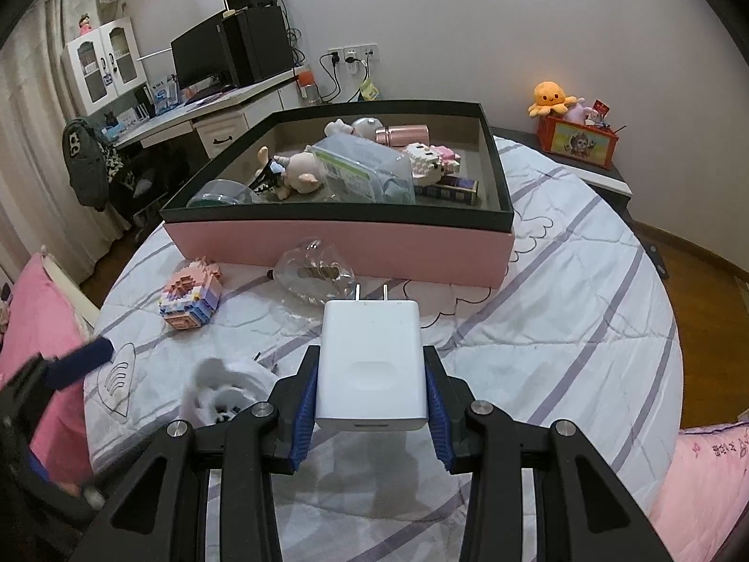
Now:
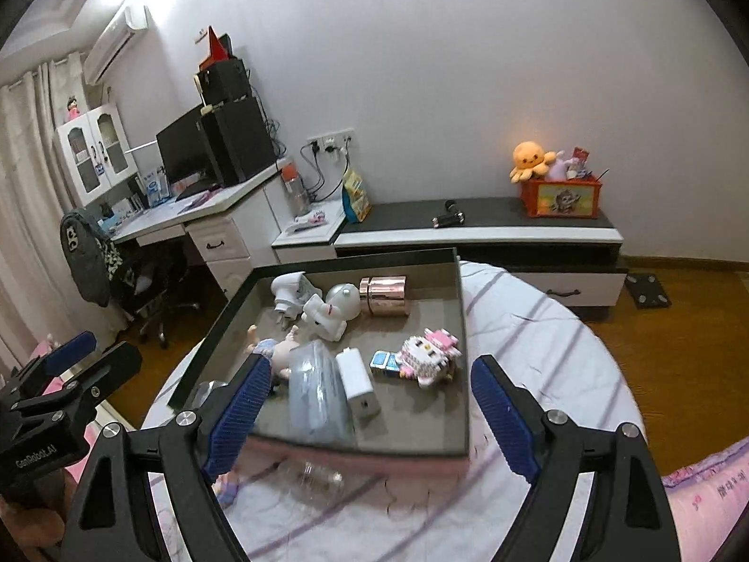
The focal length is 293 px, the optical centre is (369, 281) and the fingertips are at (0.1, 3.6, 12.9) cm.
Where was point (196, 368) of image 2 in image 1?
[201, 180]
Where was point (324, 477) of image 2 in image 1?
[335, 266]
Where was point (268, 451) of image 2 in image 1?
[262, 259]
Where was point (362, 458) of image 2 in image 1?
[384, 236]
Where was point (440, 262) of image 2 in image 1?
[464, 115]
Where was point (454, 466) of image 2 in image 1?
[489, 265]
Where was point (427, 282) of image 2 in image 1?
[448, 137]
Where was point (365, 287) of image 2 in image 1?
[384, 134]
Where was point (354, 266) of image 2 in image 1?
[376, 111]
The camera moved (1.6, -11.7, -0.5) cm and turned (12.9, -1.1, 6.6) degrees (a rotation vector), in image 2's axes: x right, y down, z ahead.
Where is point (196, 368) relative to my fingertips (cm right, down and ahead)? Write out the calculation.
Match in image 1: (201, 180)
Lens distortion: too large to triangulate
Depth by eye ≈ 27.2 cm
Right of the camera ≈ -19.0 cm
Down from the camera ≈ 9.6 cm
From the fingertips = (right, down, depth) - fingertips = (-19.0, 9.6, 27.2) - (0.1, 3.6, 12.9) = (-19.1, 6.0, 14.3) cm
Would the fingertips close on that exact spot? no
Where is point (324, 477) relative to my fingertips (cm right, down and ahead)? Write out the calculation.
Match in image 1: (335, 266)
Lens distortion: too large to triangulate
Depth by eye ≈ 18.9 cm
Right of the camera ≈ -3.5 cm
Down from the camera ≈ 15.2 cm
From the fingertips = (right, down, depth) - fingertips = (-3.5, 15.2, 18.9) - (0.1, 3.6, 12.9) = (-3.6, 11.6, 6.0) cm
Would the fingertips close on that exact spot? no
